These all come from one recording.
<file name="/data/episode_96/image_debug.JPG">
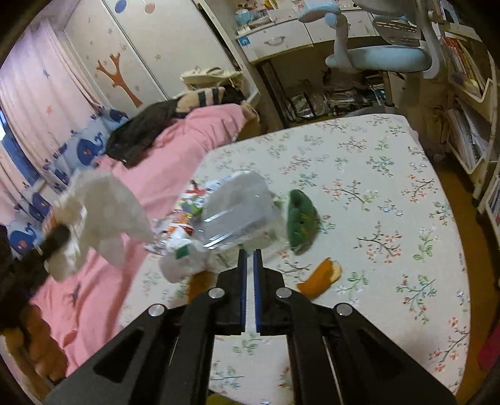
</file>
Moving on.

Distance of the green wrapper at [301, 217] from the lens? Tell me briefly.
It's about 8.1 inches away.
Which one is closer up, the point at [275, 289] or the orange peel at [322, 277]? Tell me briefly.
The closer one is the point at [275, 289].
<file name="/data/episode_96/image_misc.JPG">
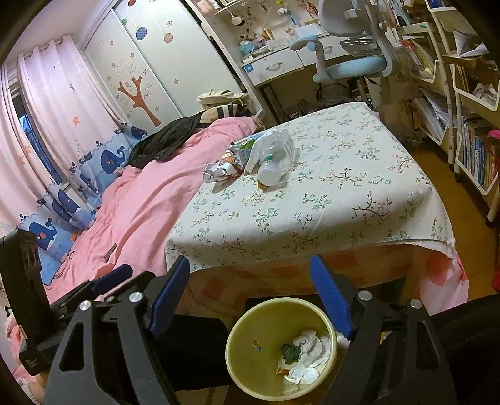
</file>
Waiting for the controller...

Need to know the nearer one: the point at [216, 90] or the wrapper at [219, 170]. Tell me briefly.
Should be the wrapper at [219, 170].
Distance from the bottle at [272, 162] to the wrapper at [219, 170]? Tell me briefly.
I'd say 6.0 inches.
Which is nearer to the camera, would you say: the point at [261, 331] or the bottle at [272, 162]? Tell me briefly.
That would be the bottle at [272, 162].
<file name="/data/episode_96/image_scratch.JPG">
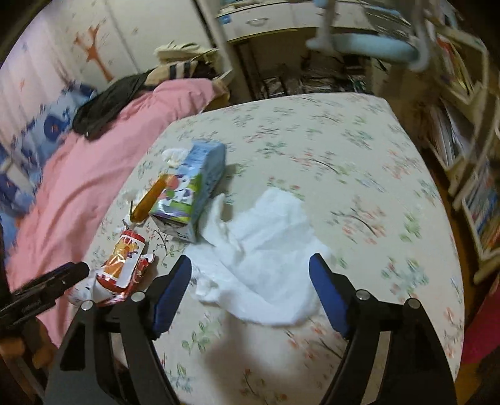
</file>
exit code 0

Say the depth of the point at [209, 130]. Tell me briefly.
About 13.8 inches.
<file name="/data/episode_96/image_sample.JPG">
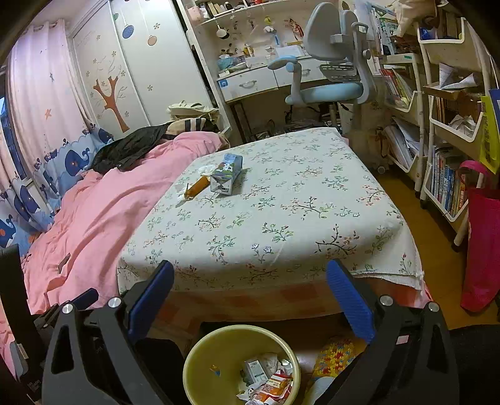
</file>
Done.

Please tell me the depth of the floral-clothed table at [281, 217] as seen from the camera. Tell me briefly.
The depth is 10.8 inches.
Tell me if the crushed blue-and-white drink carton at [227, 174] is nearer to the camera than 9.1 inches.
no
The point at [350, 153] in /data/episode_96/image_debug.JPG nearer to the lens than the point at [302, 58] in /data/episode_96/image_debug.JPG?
yes
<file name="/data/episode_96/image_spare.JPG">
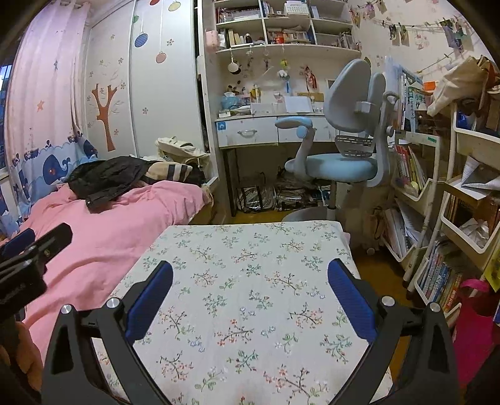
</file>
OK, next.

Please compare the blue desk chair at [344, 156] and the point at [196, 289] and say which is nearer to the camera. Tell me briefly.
It's the point at [196, 289].
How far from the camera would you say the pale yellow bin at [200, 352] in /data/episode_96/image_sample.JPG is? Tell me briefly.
Estimated at 11.9 inches.
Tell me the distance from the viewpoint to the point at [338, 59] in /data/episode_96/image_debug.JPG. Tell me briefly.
16.7 inches or so.
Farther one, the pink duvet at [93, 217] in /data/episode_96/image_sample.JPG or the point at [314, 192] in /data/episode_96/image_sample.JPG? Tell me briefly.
The pink duvet at [93, 217] in /data/episode_96/image_sample.JPG.
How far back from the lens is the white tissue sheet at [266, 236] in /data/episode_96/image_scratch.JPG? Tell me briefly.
Depth: 6.7 inches.
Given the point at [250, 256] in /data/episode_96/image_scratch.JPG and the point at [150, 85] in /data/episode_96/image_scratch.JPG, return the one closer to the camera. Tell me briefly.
The point at [250, 256] in /data/episode_96/image_scratch.JPG is the nearer one.
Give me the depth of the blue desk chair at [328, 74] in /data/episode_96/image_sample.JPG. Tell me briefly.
Estimated at 24.6 inches.
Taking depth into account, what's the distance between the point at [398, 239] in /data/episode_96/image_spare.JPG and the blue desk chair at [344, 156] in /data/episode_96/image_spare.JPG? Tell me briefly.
Close to 20.1 inches.
